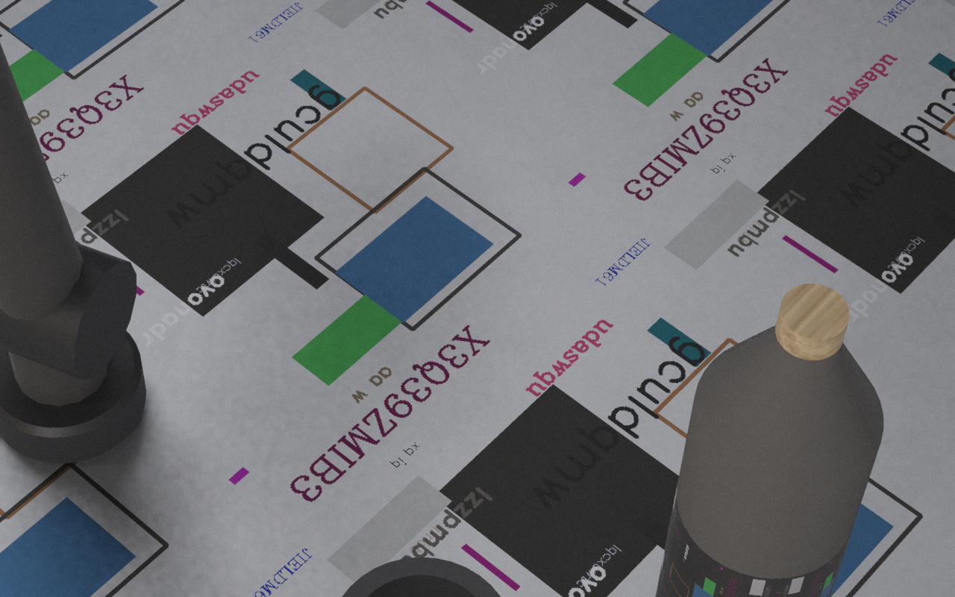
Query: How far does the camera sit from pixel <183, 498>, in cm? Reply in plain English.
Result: Pixel <183, 498> lies at roughly 121.3 centimeters from the camera.
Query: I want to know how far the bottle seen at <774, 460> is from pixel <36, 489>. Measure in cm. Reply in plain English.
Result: In the real scene, the bottle seen at <774, 460> and pixel <36, 489> are separated by 47.1 centimeters, point to point.
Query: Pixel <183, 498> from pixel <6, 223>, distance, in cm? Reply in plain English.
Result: The actual distance between pixel <183, 498> and pixel <6, 223> is close to 23.1 centimeters.
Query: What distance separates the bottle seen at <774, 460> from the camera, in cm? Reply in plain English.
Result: The distance between the camera and the bottle seen at <774, 460> comes out to 94.7 centimeters.
